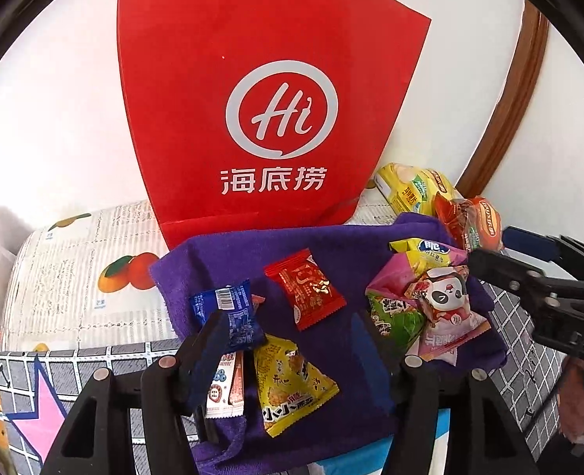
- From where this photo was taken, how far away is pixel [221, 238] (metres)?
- About 0.224 metres.
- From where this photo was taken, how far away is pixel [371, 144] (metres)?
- About 0.208 metres.
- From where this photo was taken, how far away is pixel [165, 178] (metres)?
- About 0.173 metres.
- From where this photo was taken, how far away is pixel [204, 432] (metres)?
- About 0.115 metres.
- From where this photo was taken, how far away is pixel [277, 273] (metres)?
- About 0.227 metres.
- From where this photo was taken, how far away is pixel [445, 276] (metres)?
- About 0.188 metres.
